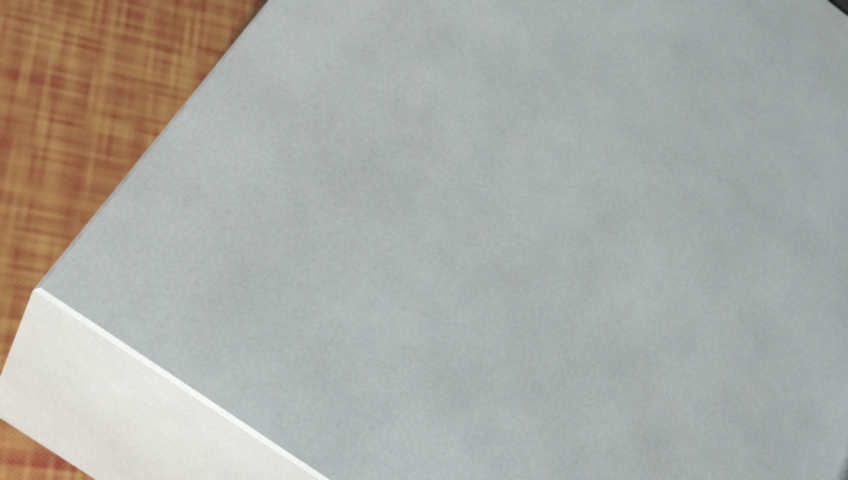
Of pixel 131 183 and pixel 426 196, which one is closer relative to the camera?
pixel 131 183

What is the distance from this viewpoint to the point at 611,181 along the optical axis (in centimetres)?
27.3

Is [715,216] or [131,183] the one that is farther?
[715,216]

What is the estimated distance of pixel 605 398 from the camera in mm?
248

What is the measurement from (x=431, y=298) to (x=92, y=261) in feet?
0.222

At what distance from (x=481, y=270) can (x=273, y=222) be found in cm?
4.6

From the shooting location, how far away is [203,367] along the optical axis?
0.702 feet

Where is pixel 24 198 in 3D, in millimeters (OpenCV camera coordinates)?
(-100, -10, 295)

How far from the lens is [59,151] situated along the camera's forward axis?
304 mm

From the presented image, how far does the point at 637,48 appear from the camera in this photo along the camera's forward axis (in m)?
0.295

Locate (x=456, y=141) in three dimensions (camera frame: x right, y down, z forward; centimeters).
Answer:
(0.7, -2.2, 25.9)

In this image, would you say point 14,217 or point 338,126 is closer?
point 338,126

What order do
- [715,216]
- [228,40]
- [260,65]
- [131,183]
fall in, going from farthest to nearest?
[228,40] > [715,216] > [260,65] > [131,183]

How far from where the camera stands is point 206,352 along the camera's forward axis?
8.48 inches

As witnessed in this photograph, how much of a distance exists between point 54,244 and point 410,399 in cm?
11.5

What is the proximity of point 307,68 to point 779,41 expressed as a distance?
0.140 m

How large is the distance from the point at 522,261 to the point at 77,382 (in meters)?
0.095

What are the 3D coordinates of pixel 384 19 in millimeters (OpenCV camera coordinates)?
(-9, -49, 264)

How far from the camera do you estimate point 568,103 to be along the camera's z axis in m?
0.277

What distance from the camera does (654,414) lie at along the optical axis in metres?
0.252

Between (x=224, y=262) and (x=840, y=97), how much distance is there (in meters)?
0.184

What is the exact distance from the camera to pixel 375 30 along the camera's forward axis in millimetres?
262

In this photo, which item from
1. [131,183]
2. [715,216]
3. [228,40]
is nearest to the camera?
[131,183]
